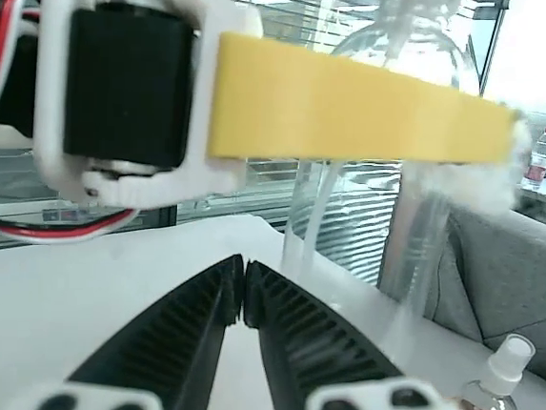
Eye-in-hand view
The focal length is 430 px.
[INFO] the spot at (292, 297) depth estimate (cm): 10.9
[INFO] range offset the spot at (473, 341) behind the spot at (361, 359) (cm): 45.4
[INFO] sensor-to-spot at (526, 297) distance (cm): 46.1
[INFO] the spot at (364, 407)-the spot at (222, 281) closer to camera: spot at (364, 407)
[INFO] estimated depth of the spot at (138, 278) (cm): 54.9
